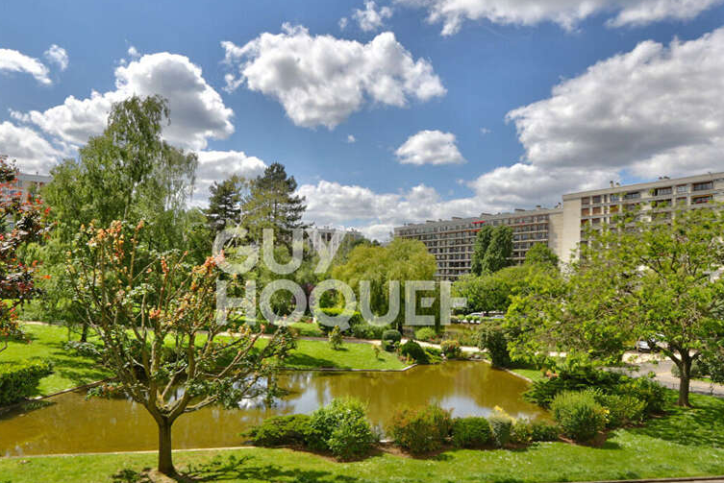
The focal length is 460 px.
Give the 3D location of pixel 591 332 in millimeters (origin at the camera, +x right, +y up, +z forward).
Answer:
(8868, -3656, 17996)

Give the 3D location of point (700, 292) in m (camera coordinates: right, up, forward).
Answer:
(12.11, -1.94, 16.99)

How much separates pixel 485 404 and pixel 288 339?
1385cm

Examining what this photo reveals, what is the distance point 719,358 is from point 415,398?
11.9m

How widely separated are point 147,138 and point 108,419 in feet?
52.0

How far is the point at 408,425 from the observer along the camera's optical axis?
12.7 meters

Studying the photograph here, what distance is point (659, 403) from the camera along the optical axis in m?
18.6

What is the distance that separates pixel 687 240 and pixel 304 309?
29398 millimetres

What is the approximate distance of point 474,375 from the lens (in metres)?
27.6

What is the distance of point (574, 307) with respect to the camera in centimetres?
1833

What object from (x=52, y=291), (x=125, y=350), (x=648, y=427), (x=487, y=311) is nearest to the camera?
(x=125, y=350)

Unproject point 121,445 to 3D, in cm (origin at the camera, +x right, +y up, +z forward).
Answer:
(-712, -605, 1262)

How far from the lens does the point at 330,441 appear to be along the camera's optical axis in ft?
39.6

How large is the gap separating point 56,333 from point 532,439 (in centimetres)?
2837

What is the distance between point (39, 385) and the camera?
17.4 m

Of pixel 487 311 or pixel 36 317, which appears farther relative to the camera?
pixel 487 311

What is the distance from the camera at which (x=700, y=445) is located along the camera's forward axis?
48.6ft

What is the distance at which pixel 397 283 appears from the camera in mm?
37430

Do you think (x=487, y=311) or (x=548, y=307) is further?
(x=487, y=311)

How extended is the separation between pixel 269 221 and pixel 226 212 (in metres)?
20.4

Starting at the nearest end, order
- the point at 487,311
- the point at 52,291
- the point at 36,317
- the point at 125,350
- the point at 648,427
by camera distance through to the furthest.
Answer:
1. the point at 125,350
2. the point at 648,427
3. the point at 52,291
4. the point at 36,317
5. the point at 487,311

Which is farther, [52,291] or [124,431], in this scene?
[52,291]

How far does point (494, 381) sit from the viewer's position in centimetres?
2613
